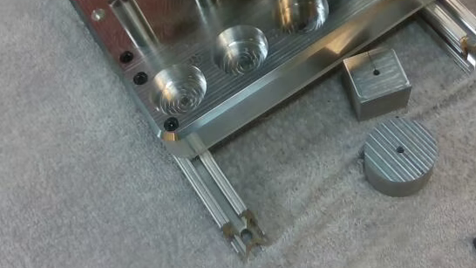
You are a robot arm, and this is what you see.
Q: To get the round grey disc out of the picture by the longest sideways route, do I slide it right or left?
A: left
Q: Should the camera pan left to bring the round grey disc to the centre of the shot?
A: no
